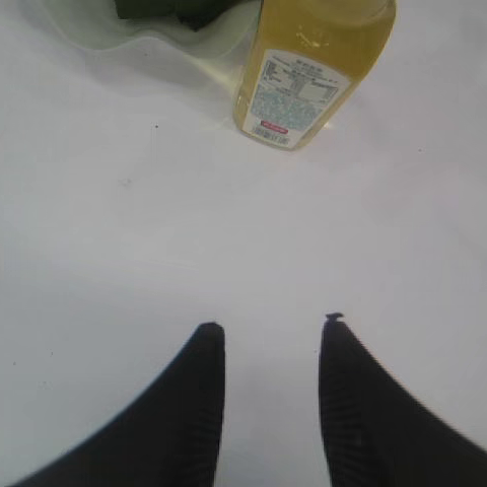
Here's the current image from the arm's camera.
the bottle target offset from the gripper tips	2 centimetres right / 7 centimetres up / 13 centimetres forward
